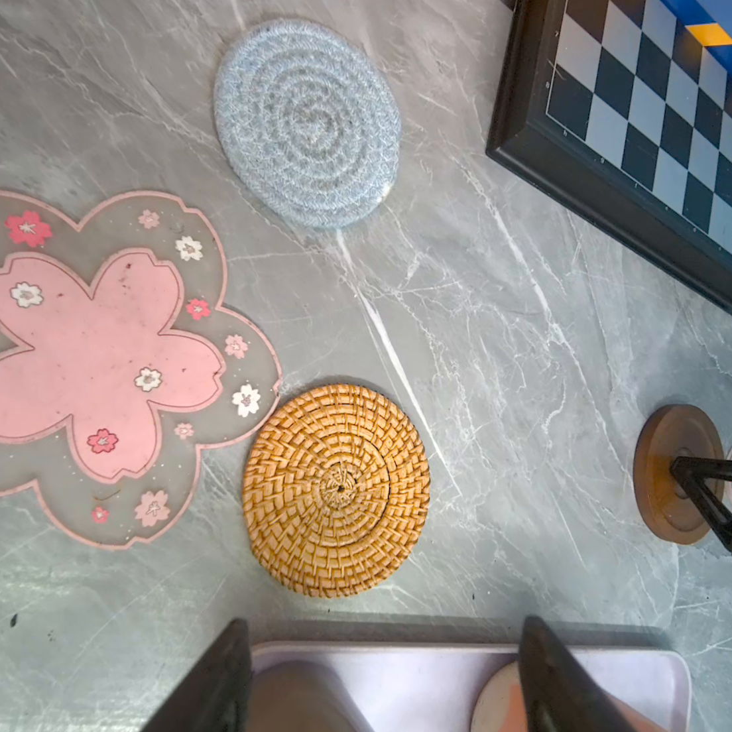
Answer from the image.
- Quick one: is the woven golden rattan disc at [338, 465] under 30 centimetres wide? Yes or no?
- yes
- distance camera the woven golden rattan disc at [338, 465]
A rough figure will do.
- 25 centimetres
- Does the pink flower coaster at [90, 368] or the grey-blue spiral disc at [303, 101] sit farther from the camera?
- the grey-blue spiral disc
